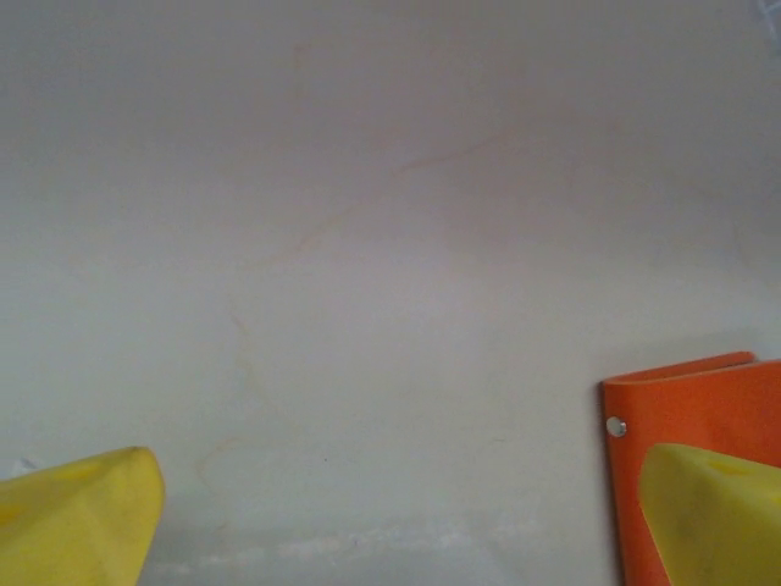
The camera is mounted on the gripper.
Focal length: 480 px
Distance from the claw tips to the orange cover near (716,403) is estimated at 4.7 inches.
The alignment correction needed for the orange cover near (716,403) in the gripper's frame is 4.0 inches to the right and 1.0 inches down.
